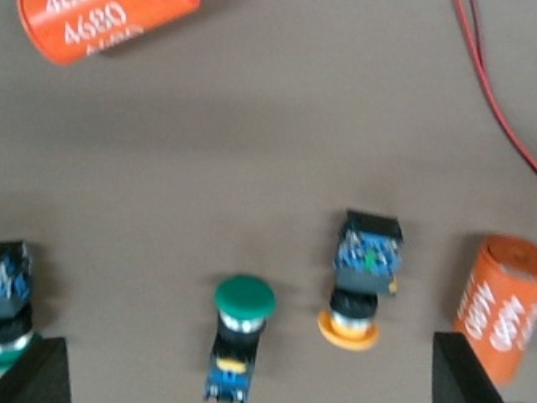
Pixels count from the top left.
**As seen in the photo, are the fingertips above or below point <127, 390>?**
above

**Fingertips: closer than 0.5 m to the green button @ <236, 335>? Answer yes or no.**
yes

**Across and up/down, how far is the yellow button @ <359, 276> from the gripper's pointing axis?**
4.9 cm to the right / 5.1 cm down

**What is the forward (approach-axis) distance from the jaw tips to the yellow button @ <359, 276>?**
19.8 cm

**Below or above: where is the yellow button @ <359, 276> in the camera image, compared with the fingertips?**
above

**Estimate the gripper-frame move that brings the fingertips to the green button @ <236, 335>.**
2.5 cm to the left / 9.4 cm down / 21.1 cm forward

